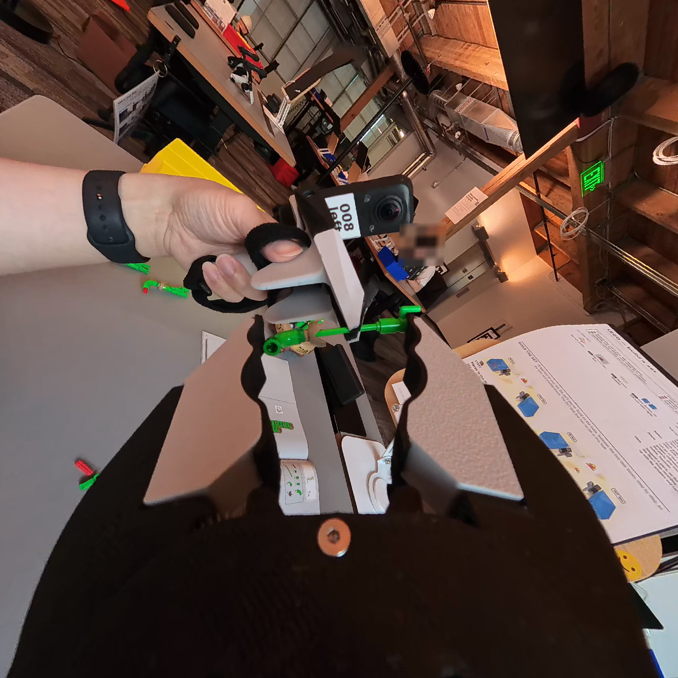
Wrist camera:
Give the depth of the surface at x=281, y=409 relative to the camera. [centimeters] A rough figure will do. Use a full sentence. From the viewpoint of this photo, the surface at x=281, y=409 is 48 centimeters away.
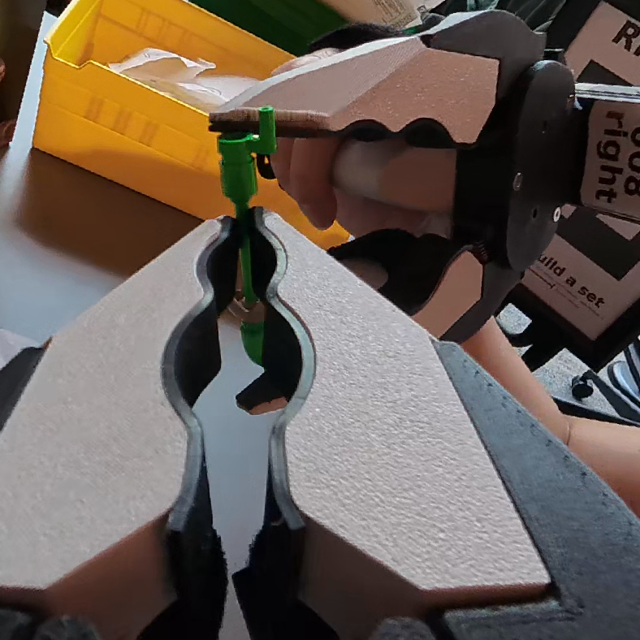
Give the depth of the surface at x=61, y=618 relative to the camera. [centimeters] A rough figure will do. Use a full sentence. From the viewpoint of this photo, the surface at x=61, y=618 is 6 centimeters away.
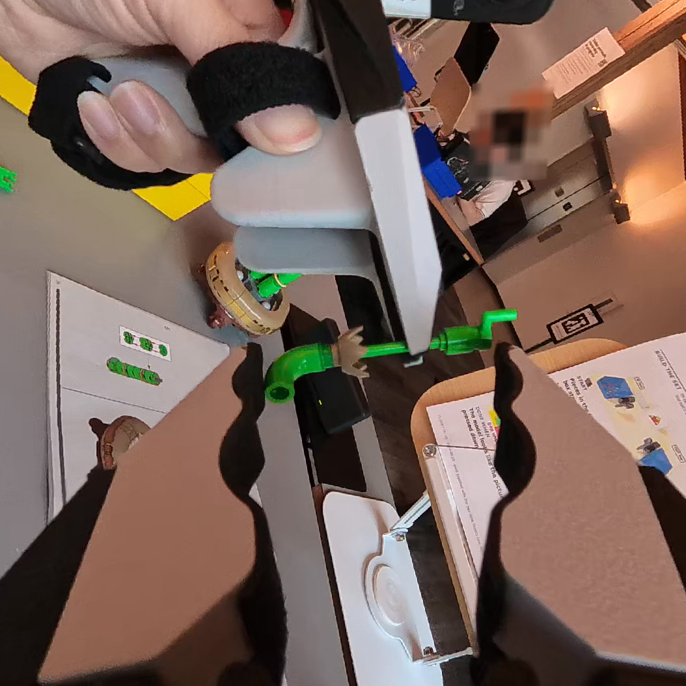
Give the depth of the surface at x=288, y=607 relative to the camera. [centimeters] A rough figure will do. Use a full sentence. From the viewpoint of this photo, the surface at x=288, y=607 is 43 centimeters away.
